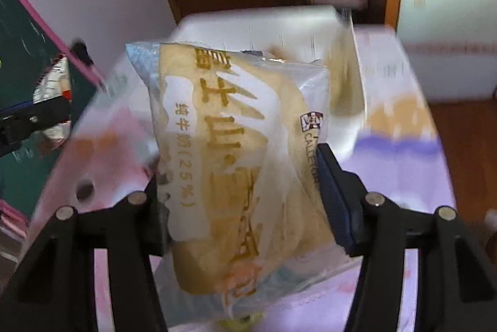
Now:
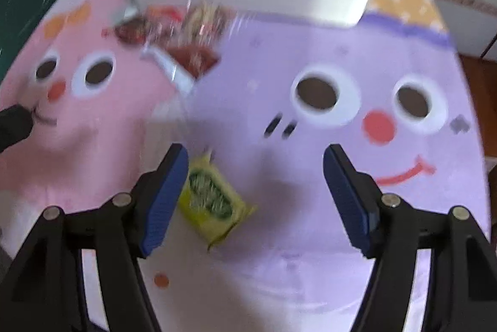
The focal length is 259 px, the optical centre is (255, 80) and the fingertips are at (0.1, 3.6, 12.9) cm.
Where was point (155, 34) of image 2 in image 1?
[177, 173]
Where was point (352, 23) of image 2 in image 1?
[347, 157]
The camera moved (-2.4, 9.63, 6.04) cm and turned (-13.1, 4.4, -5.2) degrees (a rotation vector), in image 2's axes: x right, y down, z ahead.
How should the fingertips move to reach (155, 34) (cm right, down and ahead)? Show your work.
In image 1: (177, 173)
Lens distortion: too large to triangulate
Depth: about 28.1 cm
Right of the camera: about -11.6 cm
Down from the camera: about -5.3 cm
Offset = (right, down, depth) - fingertips = (-11.6, -5.3, 28.1) - (0.1, 3.6, 12.9) = (-11.7, -8.9, 15.2) cm
Would closing now pinch that exact spot? no
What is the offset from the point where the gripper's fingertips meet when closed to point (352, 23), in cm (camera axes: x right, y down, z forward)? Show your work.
In image 1: (347, 157)
Lens distortion: too large to triangulate
Depth: about 27.8 cm
Right of the camera: about 11.2 cm
Down from the camera: about -6.5 cm
Offset = (right, down, depth) - fingertips = (11.2, -6.5, 27.8) - (0.1, 3.6, 12.9) = (11.1, -10.1, 14.9) cm
Would closing now pinch that exact spot? no
